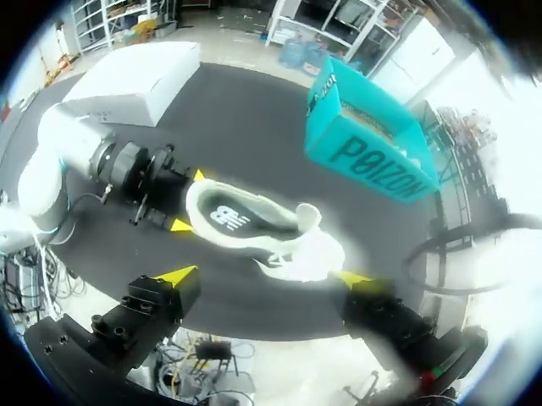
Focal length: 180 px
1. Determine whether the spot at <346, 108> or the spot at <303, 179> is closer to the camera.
spot at <303, 179>
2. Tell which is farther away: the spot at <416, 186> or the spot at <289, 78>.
spot at <289, 78>
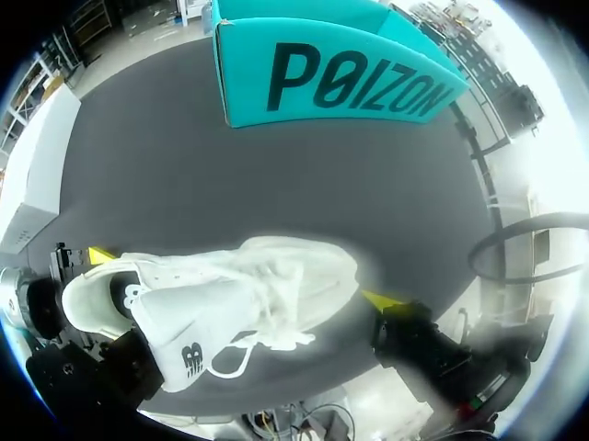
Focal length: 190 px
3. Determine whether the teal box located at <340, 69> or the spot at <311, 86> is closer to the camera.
teal box located at <340, 69>
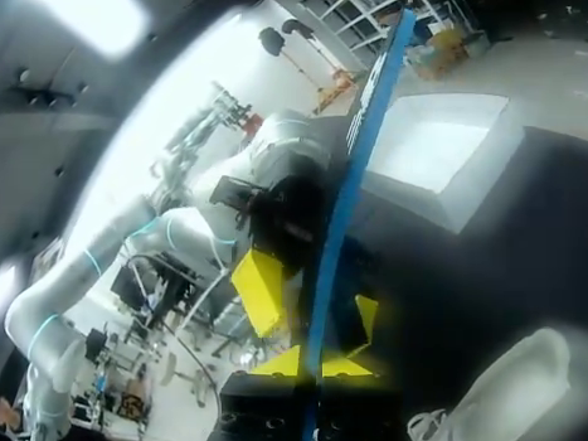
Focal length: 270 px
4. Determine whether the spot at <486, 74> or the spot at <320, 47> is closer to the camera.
spot at <486, 74>
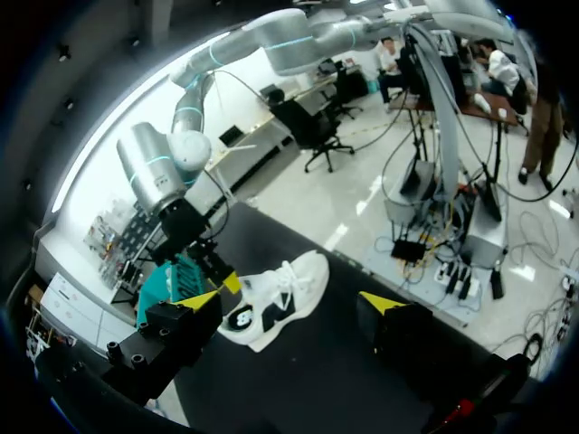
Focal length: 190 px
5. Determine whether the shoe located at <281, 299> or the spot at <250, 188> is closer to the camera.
shoe located at <281, 299>
